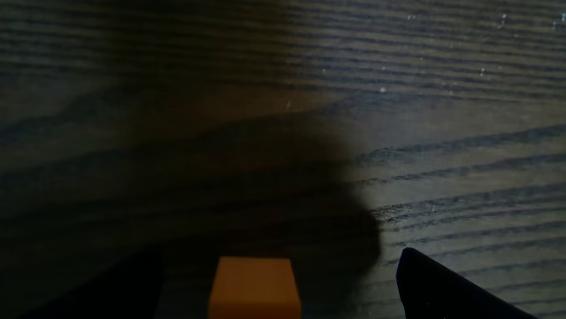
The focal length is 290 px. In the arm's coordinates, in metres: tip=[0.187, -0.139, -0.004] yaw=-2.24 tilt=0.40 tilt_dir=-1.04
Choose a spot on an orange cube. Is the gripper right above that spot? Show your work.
Orange cube: at (254, 285)
Going straight down, the gripper lands at: (277, 266)
Offset right in the image ≈ -0.008 m
Offset up in the image ≈ 0.000 m
Image right, in the arm's axes = (cos(yaw), sin(yaw)) = (cos(-2.24), sin(-2.24)) = (-0.620, -0.784)
Image up, in the arm's axes = (-sin(yaw), cos(yaw)) = (0.784, -0.620)
Move = offset right · image right + offset up · image up = -0.008 · (-0.620, -0.784) + 0.000 · (0.784, -0.620) = (0.005, 0.006) m
Goal = tip + move = (0.187, -0.139) + (0.005, 0.006) = (0.192, -0.133) m
Length of the move = √(0.005² + 0.006²) = 0.008 m
Lined up (within 0.02 m)? 0.008 < 0.02, so yes
